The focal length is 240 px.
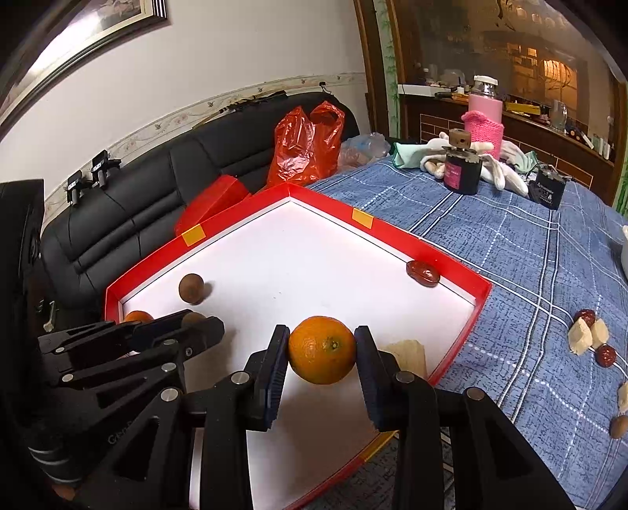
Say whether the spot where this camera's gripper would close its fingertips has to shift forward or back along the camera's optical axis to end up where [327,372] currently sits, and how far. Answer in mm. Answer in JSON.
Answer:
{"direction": "back", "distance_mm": 31}

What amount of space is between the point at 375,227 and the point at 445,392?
17.4 cm

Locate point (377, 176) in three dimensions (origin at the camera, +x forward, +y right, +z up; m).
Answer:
(0.343, 0.086, 0.142)

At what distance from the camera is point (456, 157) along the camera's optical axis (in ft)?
0.886

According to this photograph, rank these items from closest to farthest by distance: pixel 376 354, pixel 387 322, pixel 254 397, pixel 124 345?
1. pixel 254 397
2. pixel 376 354
3. pixel 124 345
4. pixel 387 322

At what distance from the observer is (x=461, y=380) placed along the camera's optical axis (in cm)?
12.8

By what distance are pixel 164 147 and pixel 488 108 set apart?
1141 mm

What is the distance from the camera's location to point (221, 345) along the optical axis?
16.4cm

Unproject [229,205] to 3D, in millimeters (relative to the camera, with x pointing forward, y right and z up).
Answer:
(717, -293, 206)

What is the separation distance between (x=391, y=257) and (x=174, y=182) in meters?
0.982

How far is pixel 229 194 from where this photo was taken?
2.295 feet

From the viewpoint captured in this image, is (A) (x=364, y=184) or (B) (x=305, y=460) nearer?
(B) (x=305, y=460)

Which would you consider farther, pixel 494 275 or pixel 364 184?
pixel 364 184

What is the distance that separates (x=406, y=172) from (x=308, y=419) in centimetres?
36.5

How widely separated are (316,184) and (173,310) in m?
0.253

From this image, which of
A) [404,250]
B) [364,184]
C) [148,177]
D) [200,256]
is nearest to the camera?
[404,250]

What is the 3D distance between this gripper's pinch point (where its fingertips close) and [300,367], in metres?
0.031

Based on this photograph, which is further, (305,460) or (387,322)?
(387,322)

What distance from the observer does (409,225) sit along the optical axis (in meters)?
0.253

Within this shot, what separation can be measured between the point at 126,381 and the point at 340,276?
17.2cm

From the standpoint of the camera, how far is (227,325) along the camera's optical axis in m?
0.177

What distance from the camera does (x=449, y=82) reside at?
89.1cm

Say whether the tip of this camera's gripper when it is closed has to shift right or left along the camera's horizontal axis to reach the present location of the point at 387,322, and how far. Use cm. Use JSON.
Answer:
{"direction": "right", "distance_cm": 4.7}

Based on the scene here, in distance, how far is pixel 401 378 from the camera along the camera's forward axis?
0.238 feet

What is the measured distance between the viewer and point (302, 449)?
0.110 metres

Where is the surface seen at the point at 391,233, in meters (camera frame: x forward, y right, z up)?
(0.210, 0.064, 0.033)

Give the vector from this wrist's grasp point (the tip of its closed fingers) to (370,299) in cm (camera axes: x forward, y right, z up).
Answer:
(5.4, 3.7, 1.3)
